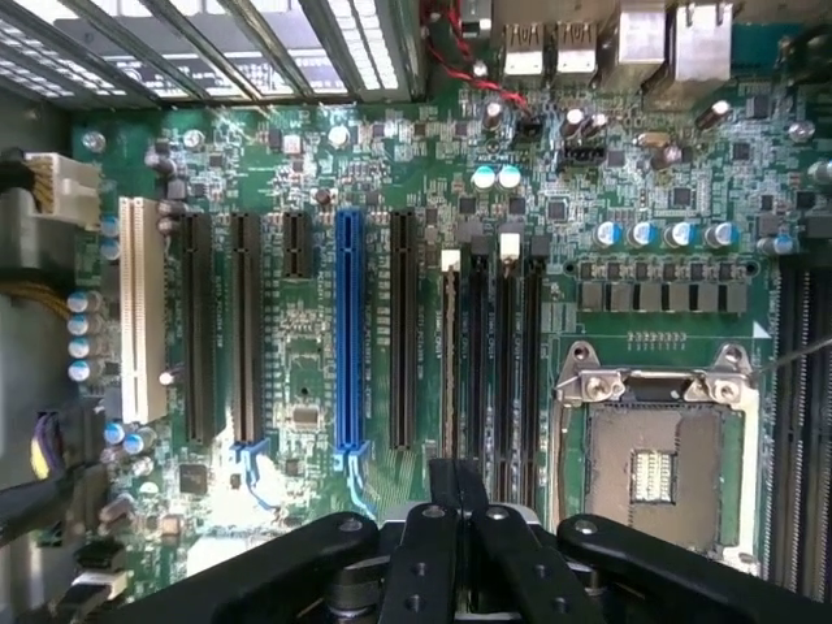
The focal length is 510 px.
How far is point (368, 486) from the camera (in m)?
0.204
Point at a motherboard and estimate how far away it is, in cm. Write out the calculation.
Position in the image: (342, 295)
Opposite edges: (77, 351), (776, 324)
Size in the image = √((776 - 77)² + (351 - 324)²) = 700 px
Actual size ≈ 26.9 cm
Depth = focal length × actual size / size in the image = 510 × 26.9 / 700 = 19.6 cm
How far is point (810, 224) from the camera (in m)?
0.184
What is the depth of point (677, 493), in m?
0.193
